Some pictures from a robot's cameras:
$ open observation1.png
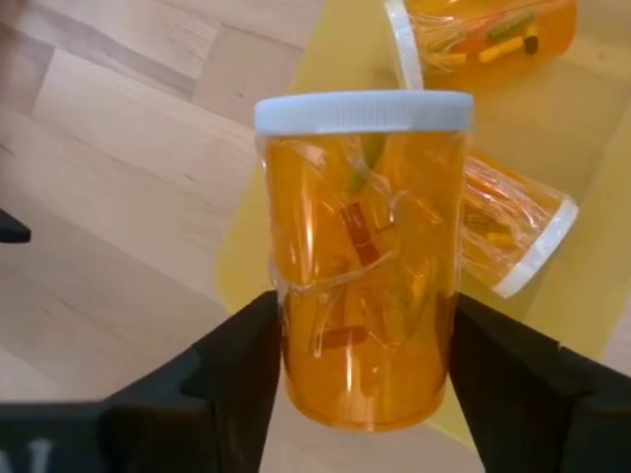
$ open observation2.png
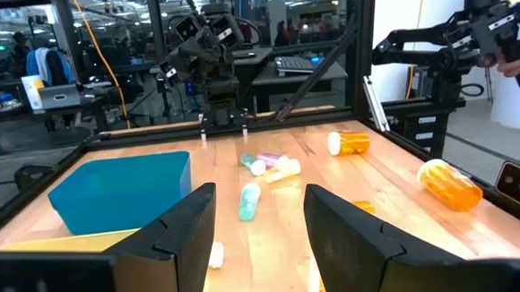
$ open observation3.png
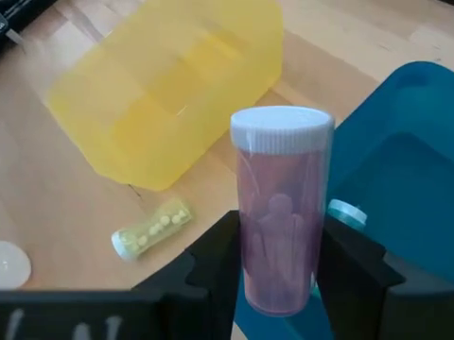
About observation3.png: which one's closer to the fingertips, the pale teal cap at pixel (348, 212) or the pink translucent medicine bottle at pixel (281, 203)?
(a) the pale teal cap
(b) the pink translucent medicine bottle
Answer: b
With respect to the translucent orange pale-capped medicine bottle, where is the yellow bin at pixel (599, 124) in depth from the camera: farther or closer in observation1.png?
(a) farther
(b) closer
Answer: a
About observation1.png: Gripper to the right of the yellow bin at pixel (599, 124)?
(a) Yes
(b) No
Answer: b
